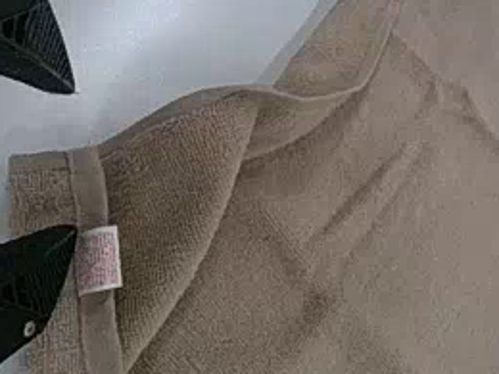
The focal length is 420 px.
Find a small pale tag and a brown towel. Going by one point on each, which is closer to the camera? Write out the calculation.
Small pale tag: pixel (98, 273), depth ≈ 18.7 cm
Brown towel: pixel (357, 210), depth ≈ 26.6 cm
Depths: 18.7 < 26.6
Closer to the camera: small pale tag
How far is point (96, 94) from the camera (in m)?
0.24
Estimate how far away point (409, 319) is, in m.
0.25
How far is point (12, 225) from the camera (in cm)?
19.5
